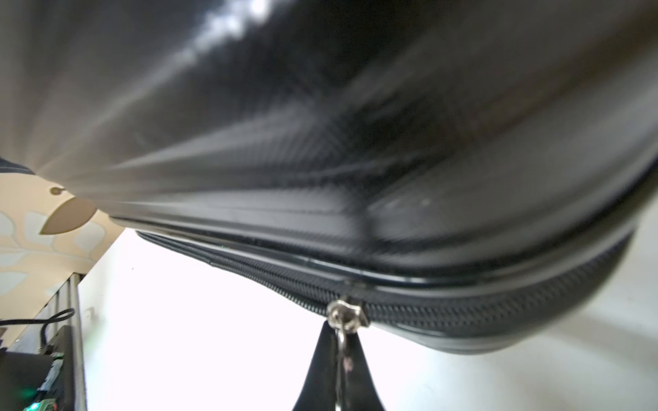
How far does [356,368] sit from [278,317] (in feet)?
0.55

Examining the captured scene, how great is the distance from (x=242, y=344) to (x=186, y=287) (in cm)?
14.7

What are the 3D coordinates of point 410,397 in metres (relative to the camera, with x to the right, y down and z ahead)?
(0.048, 0.110, 0.140)

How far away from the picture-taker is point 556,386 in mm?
115

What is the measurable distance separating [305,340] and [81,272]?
28.67 inches

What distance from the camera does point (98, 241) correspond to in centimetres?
59.6

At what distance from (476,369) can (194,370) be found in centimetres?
25.4

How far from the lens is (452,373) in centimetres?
13.6

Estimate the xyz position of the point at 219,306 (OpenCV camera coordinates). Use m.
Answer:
(-0.127, 0.110, 0.263)

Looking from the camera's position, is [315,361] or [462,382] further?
[462,382]

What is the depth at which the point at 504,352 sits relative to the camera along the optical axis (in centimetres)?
13.0

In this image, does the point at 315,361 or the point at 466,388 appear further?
the point at 466,388

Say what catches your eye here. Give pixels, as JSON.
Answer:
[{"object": "silver slider", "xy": [347, 314]}, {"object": "zipper track", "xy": [481, 320]}]

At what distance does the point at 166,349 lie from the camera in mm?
269

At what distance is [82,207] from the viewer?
1.863 feet

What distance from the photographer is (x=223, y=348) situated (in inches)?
9.01

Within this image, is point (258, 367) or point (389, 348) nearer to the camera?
point (389, 348)

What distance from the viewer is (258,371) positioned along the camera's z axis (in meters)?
0.20
